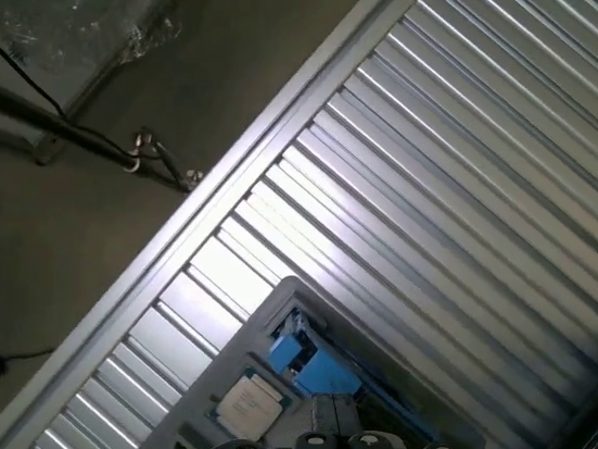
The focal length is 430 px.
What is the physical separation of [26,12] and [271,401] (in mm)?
1145

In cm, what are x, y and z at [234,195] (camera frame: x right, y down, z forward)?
(-5.4, -2.5, 36.2)

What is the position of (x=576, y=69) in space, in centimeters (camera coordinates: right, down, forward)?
(23.8, -13.3, 36.7)

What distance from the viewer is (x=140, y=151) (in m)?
0.561

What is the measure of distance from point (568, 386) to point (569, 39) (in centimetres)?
29.4

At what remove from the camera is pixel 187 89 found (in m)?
1.224

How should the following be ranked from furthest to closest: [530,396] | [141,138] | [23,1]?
[23,1] → [141,138] → [530,396]

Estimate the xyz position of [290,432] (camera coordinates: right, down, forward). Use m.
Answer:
(-0.007, 0.167, 0.336)

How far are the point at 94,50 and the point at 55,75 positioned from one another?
4.67 inches

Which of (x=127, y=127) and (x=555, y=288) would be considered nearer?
(x=555, y=288)

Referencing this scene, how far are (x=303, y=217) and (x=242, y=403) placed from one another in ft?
0.512

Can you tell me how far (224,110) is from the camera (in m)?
1.214

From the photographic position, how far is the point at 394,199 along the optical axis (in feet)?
1.185

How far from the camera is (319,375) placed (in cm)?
19.3

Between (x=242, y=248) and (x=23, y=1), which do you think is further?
(x=23, y=1)

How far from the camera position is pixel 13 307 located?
1.195 meters

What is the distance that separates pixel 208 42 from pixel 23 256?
2.654 ft

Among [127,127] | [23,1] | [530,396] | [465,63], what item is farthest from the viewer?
[127,127]

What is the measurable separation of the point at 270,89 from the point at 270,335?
995 mm

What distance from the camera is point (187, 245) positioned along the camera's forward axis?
359mm

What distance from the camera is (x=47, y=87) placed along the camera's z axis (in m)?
1.104

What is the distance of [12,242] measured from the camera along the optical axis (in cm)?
121.5
